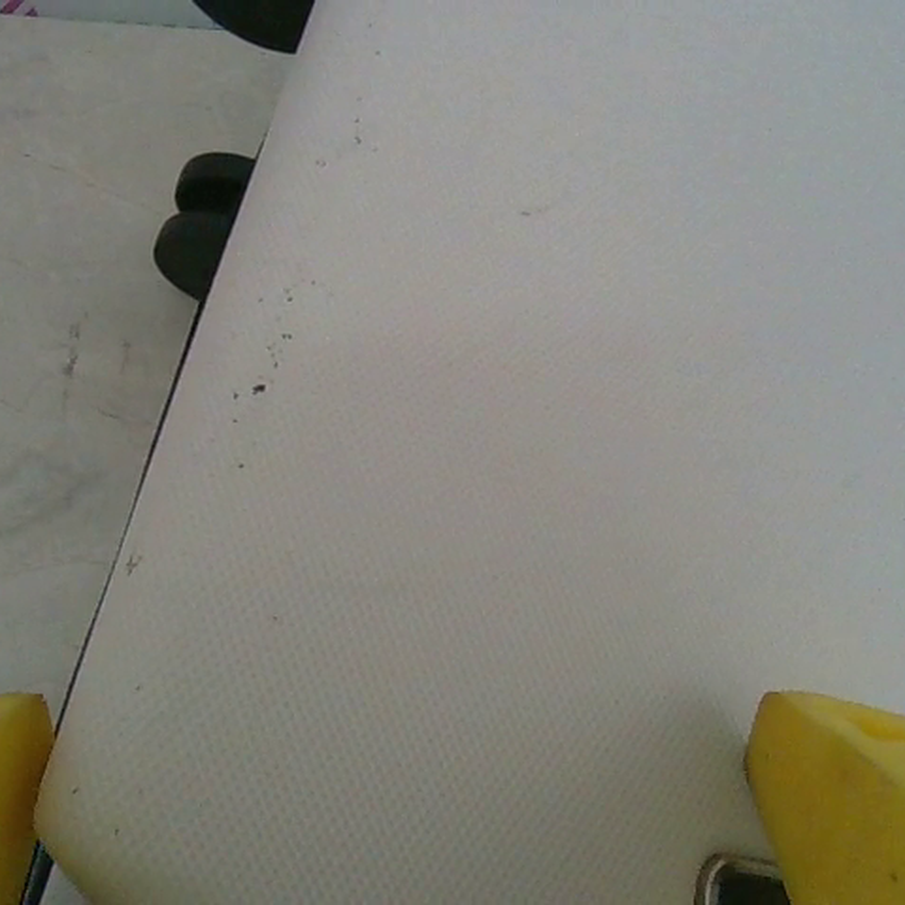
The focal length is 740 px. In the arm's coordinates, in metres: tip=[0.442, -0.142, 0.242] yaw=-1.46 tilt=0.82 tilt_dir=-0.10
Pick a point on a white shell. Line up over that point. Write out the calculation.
White shell: pixel (560, 417)
Going straight down, the gripper lands at: (404, 735)
Offset right in the picture ≈ 0.019 m
Offset up in the picture ≈ 0.040 m
Picture right, in the arm's axes = (cos(yaw), sin(yaw)) = (cos(-1.46), sin(-1.46)) = (0.111, -0.994)
Picture up, in the arm's axes = (-sin(yaw), cos(yaw)) = (0.994, 0.111)
Move = offset right · picture right + offset up · picture up = 0.019 · (0.111, -0.994) + 0.040 · (0.994, 0.111) = (0.042, -0.014) m
Goal = tip + move = (0.442, -0.142) + (0.042, -0.014) = (0.484, -0.156) m
Distance to move = √(0.042² + (-0.014)²) = 0.044 m
Lined up before moving (within 0.02 m)? 0.044 ≥ 0.02, so no
